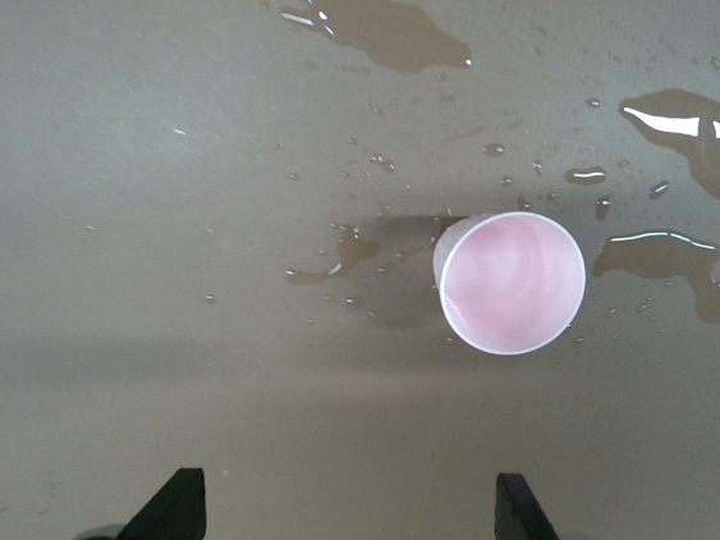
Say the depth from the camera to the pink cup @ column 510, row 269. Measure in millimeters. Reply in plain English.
Approximately 330 millimetres.
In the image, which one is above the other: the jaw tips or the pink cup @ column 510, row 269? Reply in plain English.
The pink cup @ column 510, row 269 appears above the jaw tips in the image.
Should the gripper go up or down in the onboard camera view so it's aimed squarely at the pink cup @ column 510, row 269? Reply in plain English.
Up, in the image.
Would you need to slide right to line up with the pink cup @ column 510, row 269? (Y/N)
Y.
